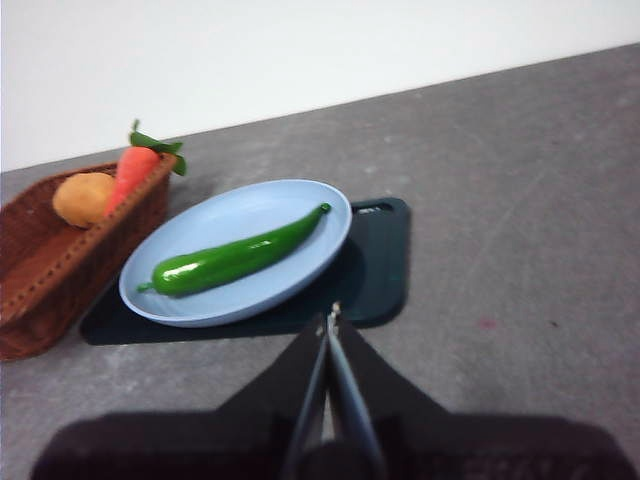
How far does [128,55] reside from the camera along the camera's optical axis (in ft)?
2.406

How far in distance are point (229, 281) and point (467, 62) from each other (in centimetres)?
51.3

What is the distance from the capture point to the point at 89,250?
0.371 m

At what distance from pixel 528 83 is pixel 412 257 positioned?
38.1cm

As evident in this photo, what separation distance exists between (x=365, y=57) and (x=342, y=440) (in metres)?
0.671

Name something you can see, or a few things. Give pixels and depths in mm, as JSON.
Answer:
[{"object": "plate", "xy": [290, 215], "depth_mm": 422}]

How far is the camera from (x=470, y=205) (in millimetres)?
387

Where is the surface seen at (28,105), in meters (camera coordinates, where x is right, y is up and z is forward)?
(-0.533, 0.237, 0.804)

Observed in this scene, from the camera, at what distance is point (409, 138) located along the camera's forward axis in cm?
54.0

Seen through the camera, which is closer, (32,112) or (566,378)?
(566,378)

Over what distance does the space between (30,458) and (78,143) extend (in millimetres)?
696

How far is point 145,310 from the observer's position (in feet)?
1.096

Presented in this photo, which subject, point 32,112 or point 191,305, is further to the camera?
point 32,112

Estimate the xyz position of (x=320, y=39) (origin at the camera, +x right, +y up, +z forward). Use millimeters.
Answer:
(-11, 300, 682)

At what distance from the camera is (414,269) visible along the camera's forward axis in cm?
33.5

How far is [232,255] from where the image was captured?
0.355m

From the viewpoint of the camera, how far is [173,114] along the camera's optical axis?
0.777 m
